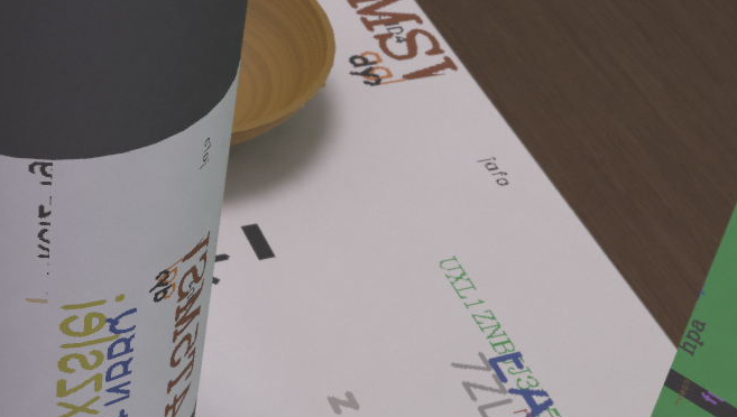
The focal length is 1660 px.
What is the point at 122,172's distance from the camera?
13.98 inches

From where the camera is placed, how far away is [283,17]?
62.8cm

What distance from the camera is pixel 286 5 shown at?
0.629 m

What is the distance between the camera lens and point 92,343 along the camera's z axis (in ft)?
1.273

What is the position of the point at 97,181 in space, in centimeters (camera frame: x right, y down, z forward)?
(-5.8, -0.6, 35.4)

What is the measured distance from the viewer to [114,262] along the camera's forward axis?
37.3cm

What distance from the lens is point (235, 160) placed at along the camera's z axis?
593 millimetres

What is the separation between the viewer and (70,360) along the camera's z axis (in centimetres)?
38.9

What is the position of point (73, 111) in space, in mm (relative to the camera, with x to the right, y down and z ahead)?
(-60, -20, 339)

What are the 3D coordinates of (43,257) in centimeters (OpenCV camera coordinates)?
(-7.2, 1.1, 36.5)

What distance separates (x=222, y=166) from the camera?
1.285ft

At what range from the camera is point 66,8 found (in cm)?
32.1
